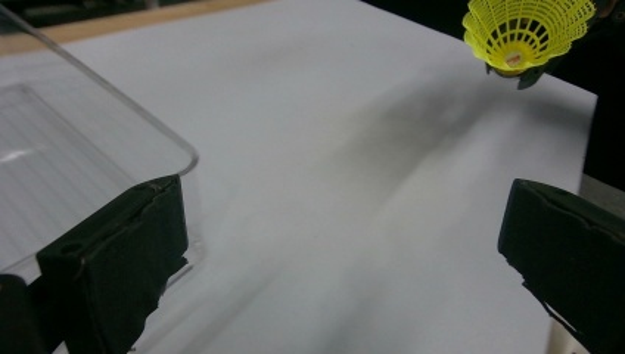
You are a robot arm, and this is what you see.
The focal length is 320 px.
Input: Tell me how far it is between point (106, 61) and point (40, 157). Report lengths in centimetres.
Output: roughly 15.0 cm
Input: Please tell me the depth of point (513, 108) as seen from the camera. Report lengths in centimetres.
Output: roughly 40.1 cm
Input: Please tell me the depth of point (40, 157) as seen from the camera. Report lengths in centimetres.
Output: roughly 22.7 cm
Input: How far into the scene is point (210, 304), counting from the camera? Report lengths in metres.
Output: roughly 0.177 m
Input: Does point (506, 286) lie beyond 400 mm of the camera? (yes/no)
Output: no
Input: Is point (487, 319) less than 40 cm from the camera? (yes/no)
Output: yes
